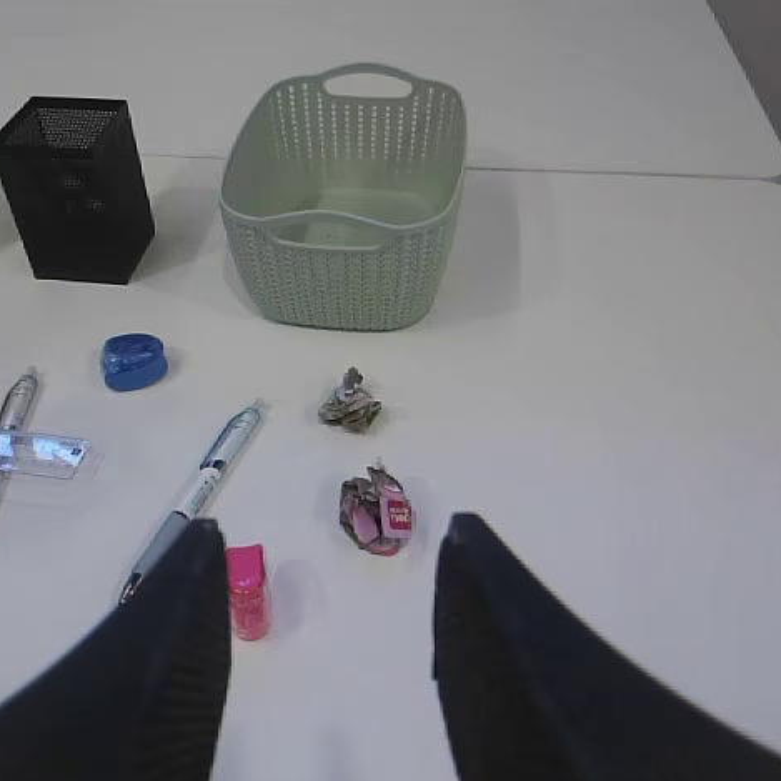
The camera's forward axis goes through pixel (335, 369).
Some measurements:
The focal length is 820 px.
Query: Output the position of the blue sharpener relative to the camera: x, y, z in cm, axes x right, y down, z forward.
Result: (-12.5, -0.7, 50.8)
